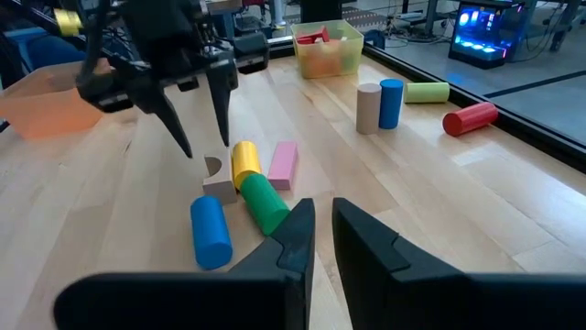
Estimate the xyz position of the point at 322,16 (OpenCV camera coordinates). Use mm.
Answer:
(356, -1695, 3410)

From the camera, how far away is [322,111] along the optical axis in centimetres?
47.0

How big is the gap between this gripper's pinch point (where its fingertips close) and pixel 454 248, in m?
0.19

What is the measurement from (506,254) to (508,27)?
3261 millimetres

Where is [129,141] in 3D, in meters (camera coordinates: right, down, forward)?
(-0.242, -0.035, 0.446)

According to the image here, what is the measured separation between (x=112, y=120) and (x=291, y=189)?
0.38 meters

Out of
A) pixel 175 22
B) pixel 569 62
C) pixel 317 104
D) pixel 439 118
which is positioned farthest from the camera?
pixel 569 62

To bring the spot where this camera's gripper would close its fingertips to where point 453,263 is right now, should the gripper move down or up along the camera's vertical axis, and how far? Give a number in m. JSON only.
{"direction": "down", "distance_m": 0.059}

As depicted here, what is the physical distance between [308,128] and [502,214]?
0.819 feet

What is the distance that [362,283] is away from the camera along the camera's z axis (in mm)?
76

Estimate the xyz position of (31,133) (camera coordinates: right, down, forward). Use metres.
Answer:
(-0.416, -0.050, 0.476)

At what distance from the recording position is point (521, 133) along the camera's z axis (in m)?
0.36

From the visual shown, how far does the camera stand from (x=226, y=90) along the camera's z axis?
0.987ft

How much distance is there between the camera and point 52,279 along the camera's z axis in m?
0.26

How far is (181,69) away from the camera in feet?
0.94

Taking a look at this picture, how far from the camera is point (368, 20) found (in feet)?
13.15

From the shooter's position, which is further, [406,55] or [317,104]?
[406,55]

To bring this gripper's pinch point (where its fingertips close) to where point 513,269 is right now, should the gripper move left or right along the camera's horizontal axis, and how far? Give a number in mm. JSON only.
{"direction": "right", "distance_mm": 158}

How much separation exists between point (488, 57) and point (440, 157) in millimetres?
3037

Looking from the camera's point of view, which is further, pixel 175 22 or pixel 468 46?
pixel 468 46

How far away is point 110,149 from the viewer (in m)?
0.43

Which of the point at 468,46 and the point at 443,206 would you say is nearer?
the point at 443,206

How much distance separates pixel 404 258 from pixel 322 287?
18.0cm

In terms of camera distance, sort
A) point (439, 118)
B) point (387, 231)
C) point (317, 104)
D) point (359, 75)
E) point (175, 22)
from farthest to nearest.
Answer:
point (359, 75) > point (317, 104) > point (439, 118) > point (175, 22) > point (387, 231)

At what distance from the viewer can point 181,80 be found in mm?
299

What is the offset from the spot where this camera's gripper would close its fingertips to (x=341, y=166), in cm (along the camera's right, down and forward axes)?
(4.7, -1.7, 24.1)

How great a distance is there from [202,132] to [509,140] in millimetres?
407
